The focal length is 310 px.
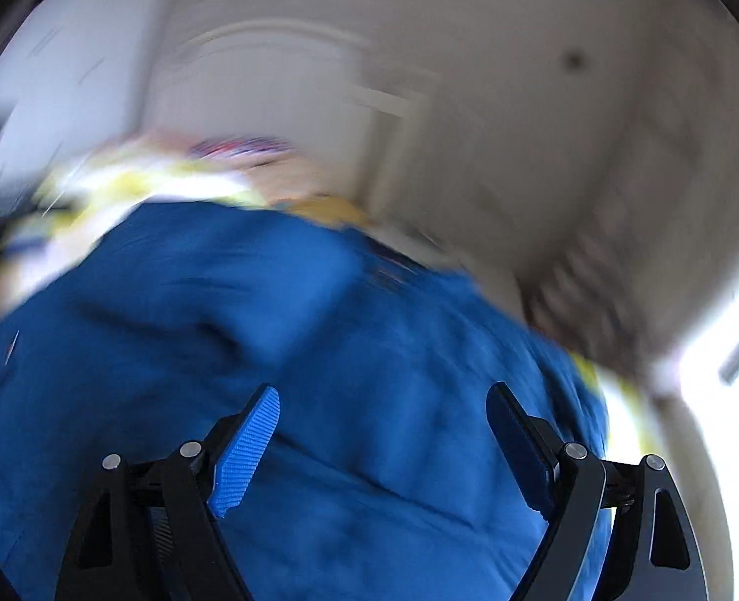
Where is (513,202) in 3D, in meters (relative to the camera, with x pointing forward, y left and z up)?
(0.909, -0.480, 0.334)

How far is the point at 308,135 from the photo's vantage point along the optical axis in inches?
40.40

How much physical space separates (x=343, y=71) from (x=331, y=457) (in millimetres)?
1174

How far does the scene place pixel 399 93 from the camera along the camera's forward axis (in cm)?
87.6

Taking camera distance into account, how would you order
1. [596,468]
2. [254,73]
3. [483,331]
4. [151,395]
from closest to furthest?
[596,468] → [151,395] → [483,331] → [254,73]

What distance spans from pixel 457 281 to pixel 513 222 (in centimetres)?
74.8

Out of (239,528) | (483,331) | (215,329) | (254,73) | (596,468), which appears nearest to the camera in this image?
(596,468)

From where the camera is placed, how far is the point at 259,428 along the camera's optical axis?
0.09m

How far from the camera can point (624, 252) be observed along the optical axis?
1.856 ft

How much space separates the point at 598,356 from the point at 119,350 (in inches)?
31.66

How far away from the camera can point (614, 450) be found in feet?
0.76

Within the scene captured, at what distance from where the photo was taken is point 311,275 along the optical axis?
0.26 metres

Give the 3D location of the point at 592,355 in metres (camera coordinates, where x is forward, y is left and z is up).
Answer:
(0.598, -0.548, -0.131)

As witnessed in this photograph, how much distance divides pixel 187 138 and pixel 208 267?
4.868ft

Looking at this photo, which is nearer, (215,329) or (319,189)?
(215,329)

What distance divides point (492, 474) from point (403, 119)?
3.307 ft

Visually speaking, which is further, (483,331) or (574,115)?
(574,115)

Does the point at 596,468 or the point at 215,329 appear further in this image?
the point at 215,329

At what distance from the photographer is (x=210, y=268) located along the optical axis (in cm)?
20.9

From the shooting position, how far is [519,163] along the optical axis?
84.7 cm

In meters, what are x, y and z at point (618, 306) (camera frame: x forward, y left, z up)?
(0.570, -0.613, -0.010)

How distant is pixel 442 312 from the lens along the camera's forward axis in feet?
0.96

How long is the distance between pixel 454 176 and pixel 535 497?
1028 mm
